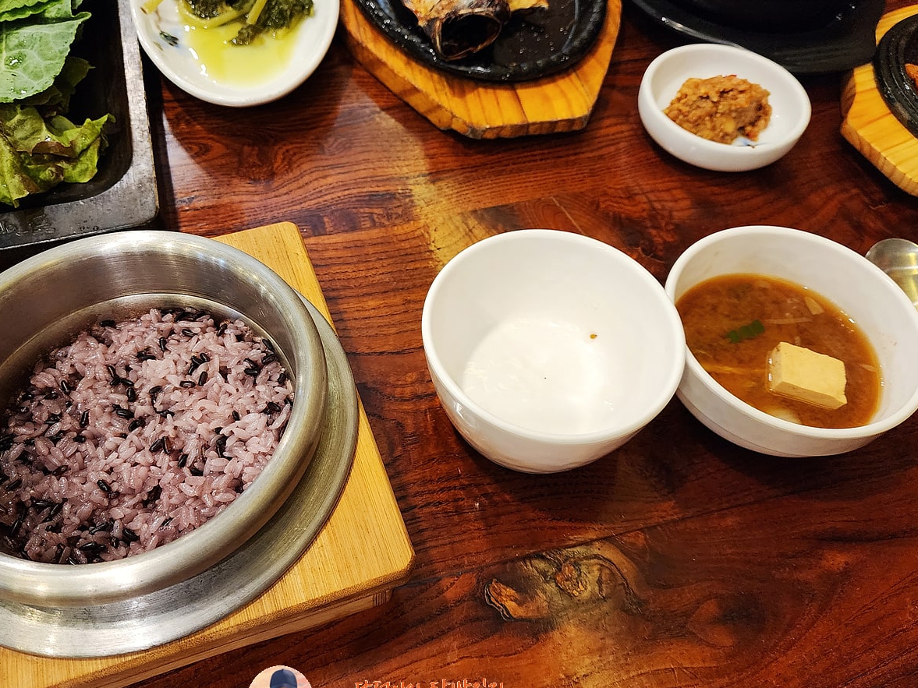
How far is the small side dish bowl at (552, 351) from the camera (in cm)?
34.1
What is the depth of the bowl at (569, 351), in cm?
34.1
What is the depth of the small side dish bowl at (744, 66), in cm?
46.8
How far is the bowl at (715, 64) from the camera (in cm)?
46.8
